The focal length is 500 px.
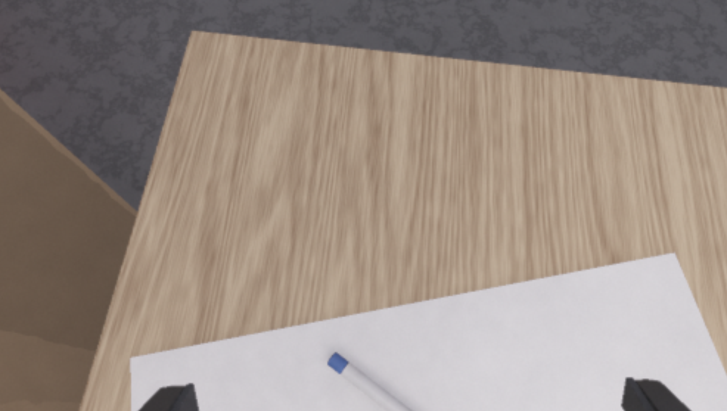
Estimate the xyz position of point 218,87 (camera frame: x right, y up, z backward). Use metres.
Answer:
(-0.130, 0.108, -0.465)

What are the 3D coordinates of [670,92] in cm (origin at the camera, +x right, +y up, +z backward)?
(30.3, 11.2, -46.9)

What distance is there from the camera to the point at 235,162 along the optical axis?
436 mm

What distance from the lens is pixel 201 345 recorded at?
37.7cm

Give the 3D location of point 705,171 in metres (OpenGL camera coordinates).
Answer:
(0.315, 0.032, -0.436)

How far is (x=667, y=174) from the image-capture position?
43.4cm

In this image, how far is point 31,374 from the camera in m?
0.765

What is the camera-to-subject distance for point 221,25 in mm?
1498

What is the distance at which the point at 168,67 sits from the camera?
1.440m

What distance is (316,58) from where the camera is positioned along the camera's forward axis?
479mm

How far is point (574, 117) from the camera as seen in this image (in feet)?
1.498

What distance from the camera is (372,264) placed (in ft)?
1.319
